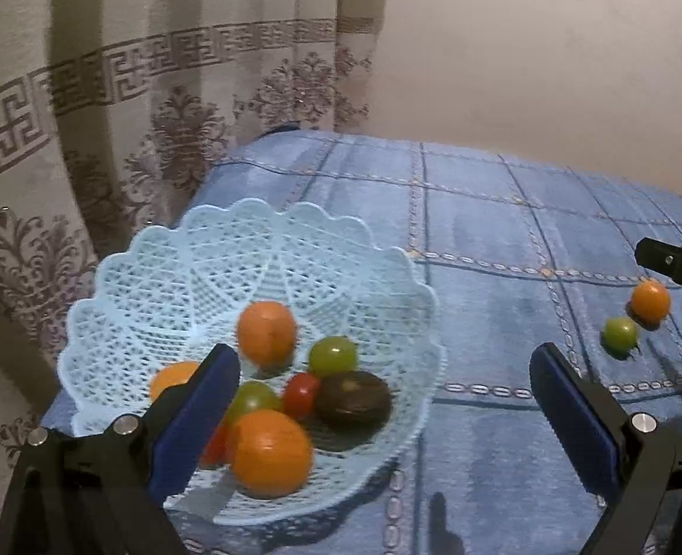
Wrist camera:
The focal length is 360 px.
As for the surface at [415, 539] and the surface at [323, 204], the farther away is the surface at [323, 204].
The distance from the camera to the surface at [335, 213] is thirty-five centimetres.
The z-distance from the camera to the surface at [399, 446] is fourteen centimetres.
